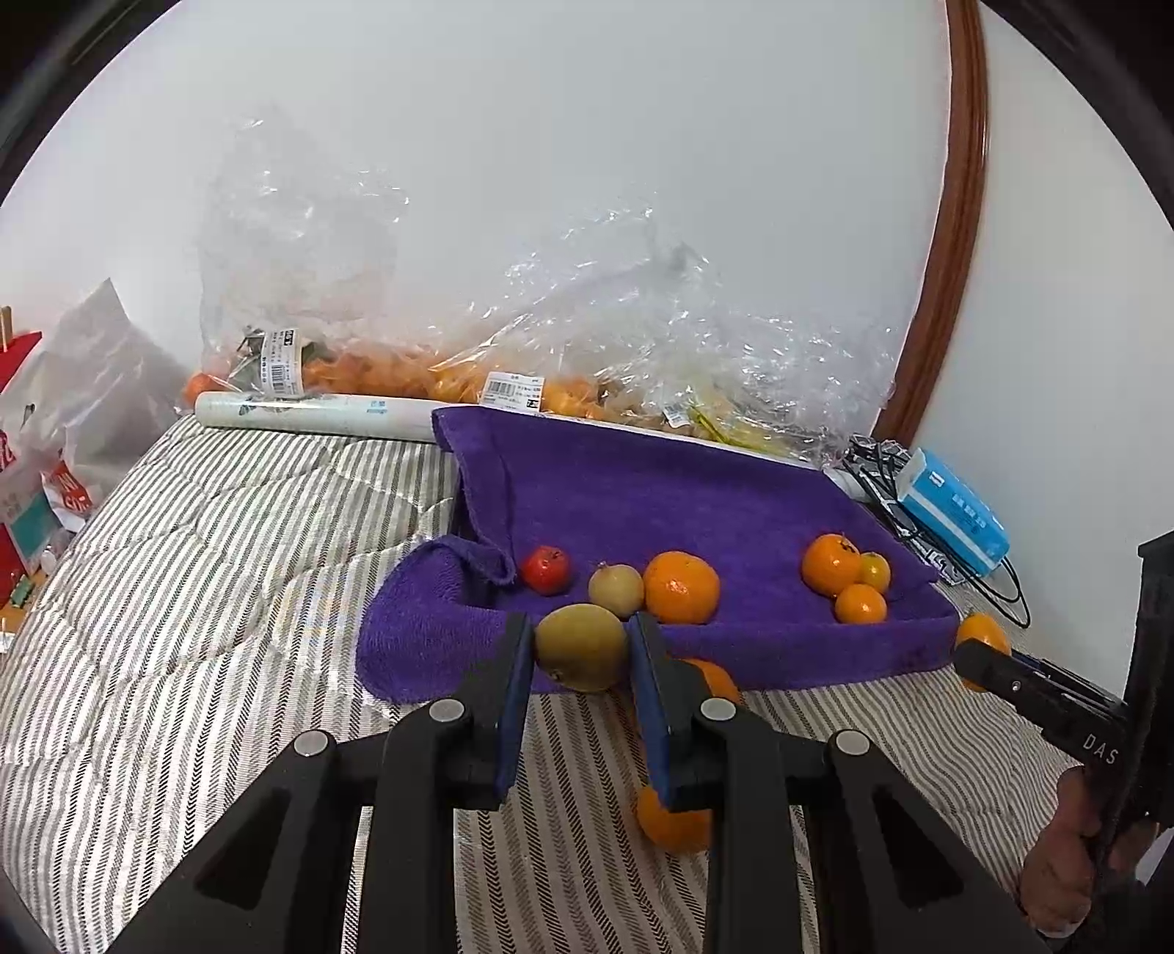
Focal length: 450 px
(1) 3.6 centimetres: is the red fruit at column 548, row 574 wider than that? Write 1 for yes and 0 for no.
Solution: 0
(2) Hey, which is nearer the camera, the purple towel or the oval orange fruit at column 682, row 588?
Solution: The nearer one is the oval orange fruit.
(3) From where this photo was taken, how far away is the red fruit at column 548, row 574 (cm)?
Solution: Close to 21.7 centimetres.
